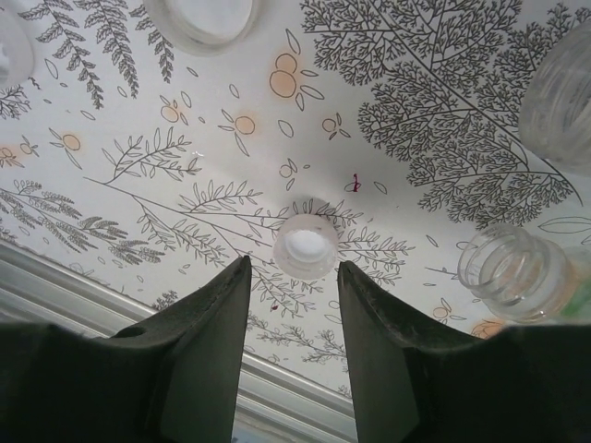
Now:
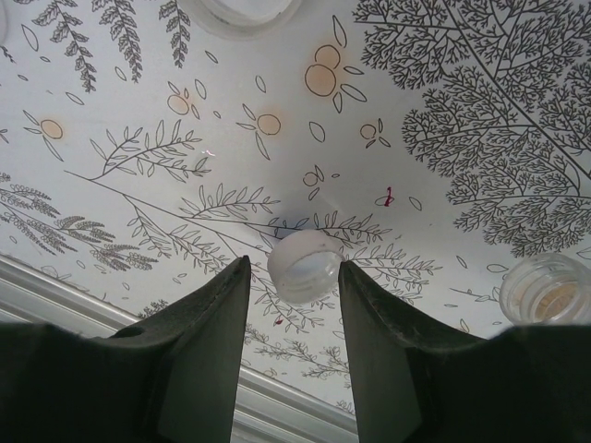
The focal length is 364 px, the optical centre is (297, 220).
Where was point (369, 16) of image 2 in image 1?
[316, 26]
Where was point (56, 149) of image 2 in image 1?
[76, 158]
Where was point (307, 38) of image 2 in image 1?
[267, 49]
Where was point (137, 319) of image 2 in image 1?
[151, 310]
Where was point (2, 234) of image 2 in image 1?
[37, 237]
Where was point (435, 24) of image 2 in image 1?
[371, 28]
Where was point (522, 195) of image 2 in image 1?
[476, 173]
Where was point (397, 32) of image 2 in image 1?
[341, 38]
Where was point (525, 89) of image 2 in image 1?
[460, 77]
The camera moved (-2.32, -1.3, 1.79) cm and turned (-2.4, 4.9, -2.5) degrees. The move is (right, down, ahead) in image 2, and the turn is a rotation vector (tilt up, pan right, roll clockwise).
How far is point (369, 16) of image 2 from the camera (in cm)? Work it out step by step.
Same point in image 1: (316, 26)
Lens distortion: small
Corrected for the turn = (316, 26) rotated by (2.4, -4.9, 2.5) degrees = (294, 7)
Disparity in x = 294 − 369 = -75 px
Pixels from centre = 294 − 297 = -3 px
Depth = (focal length × move right − pixels from centre × move ahead) ÷ disparity = (364 × (-2.32) − (-3) × 1.79) ÷ (-75) = (-844.48 − (-5.37)) ÷ (-75) = -839.11 ÷ (-75) = 11.2 cm
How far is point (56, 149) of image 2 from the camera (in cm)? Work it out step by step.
Same point in image 1: (76, 158)
Lens distortion: small
Corrected for the turn = (76, 158) rotated by (2.4, -4.9, 2.5) degrees = (32, 127)
Disparity in x = 32 − 56 = -24 px
Pixels from centre = 32 − 297 = -265 px
Depth = (focal length × move right − pixels from centre × move ahead) ÷ disparity = (364 × (-2.32) − (-265) × 1.79) ÷ (-24) = (-844.48 − (-474.35)) ÷ (-24) = -370.13 ÷ (-24) = 15.4 cm
